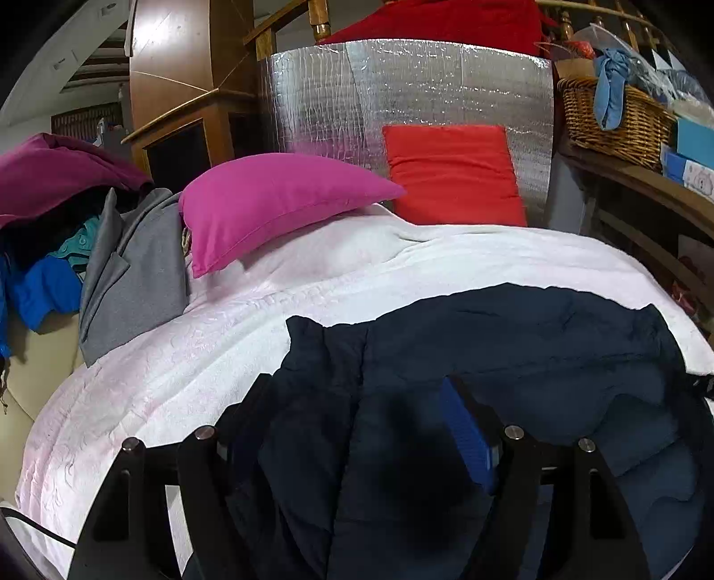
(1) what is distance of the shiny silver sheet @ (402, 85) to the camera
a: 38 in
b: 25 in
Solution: b
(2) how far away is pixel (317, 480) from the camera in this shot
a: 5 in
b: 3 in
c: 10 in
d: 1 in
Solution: a
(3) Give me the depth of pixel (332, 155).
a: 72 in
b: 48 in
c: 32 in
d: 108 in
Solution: c
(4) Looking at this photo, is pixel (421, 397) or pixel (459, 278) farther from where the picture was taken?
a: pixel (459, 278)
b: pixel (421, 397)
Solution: a
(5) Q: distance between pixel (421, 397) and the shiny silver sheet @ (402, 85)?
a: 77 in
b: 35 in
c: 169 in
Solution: b
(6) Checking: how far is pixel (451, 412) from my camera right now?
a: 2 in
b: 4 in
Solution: b
